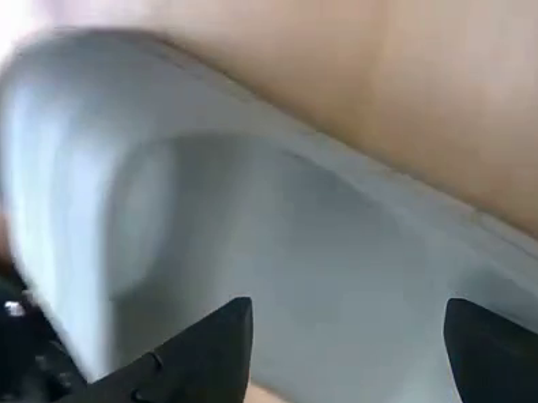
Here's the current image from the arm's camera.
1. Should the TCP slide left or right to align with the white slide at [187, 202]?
Left.
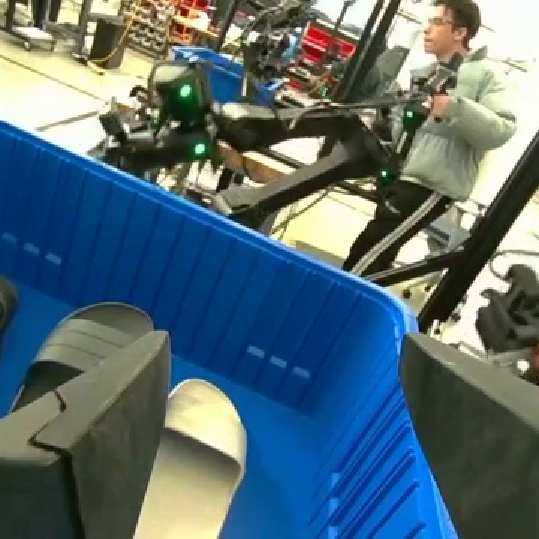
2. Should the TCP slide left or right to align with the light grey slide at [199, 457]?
Left.
